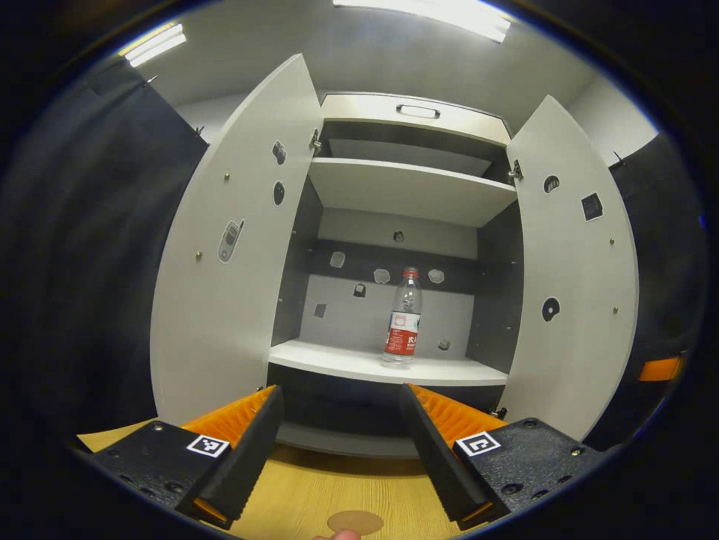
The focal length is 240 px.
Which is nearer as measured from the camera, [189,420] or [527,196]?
[189,420]

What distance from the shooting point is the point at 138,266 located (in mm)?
609

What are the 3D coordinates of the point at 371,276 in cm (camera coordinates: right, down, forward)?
(3.3, 2.0, 66.5)

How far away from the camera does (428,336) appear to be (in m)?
0.641

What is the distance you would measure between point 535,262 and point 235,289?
0.493 m

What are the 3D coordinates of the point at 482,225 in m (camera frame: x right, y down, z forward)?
(0.373, -0.152, 0.644)

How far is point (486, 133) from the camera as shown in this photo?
45.8 centimetres

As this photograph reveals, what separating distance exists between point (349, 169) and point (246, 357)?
45.8 centimetres

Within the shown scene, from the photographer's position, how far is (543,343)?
0.956 ft

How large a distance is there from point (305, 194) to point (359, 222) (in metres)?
0.225

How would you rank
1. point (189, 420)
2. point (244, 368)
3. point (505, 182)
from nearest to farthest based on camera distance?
point (189, 420), point (244, 368), point (505, 182)

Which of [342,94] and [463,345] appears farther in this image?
[463,345]

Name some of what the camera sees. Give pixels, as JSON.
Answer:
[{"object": "tabletop", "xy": [330, 494]}]

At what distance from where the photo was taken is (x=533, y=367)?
0.293m

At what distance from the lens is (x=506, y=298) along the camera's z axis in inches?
18.23

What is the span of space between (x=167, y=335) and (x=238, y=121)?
0.257 meters

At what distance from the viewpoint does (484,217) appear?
0.592 metres

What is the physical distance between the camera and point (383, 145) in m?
0.580
